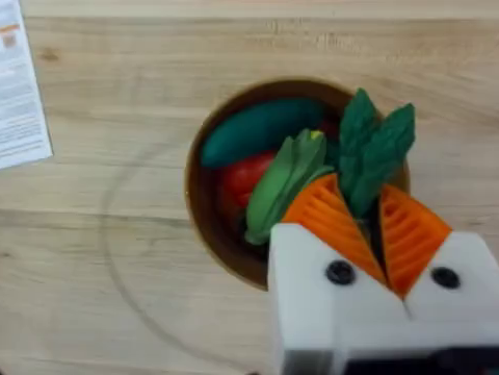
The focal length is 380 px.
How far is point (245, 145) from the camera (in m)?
0.267
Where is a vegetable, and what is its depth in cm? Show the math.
Position in the image: (253, 131)
Opposite edges: (202, 148), (323, 108)
Apparent span = √((323 - 202)² + (148 - 108)²) = 127 px
Real span ≈ 9.2 cm
Depth = focal length · real span / apparent span = 380 · 9.2 / 127 = 27.5 cm
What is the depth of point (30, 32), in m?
0.402
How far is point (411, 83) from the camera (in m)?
0.356
